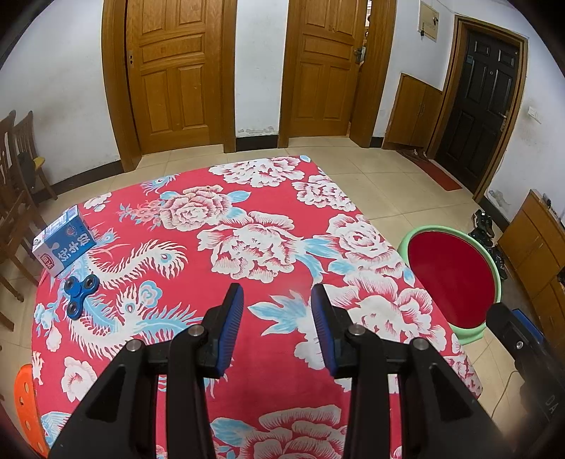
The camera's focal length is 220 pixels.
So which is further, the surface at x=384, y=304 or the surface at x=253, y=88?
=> The surface at x=253, y=88.
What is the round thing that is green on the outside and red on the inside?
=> A plastic tub or basin
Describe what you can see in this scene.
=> A large red cloth with a pattern of flowers and birds fills the middle of the view, with a small blue and white box and a dark blue object with black round parts on its left side. Around it are wooden chairs, a round green and red tub and a wooden cabinet on a tiled floor. Two brown wooden doors and one black door are in the background, and dark gripper fingers reach in from the bottom.
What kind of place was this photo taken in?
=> It was taken indoors, in a room with tiled floors and several doors.
